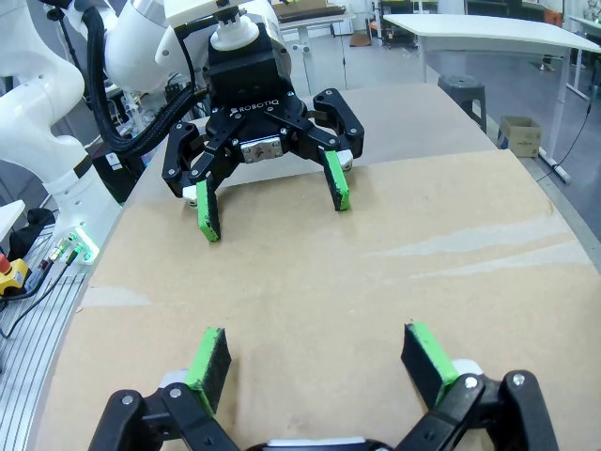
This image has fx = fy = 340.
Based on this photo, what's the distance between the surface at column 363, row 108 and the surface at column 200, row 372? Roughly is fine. Best guess: 589mm.
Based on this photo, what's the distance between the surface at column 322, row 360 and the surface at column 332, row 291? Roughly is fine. Best guess: 38mm.
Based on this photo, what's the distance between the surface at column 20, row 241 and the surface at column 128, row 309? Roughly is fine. Best guess: 1002mm.
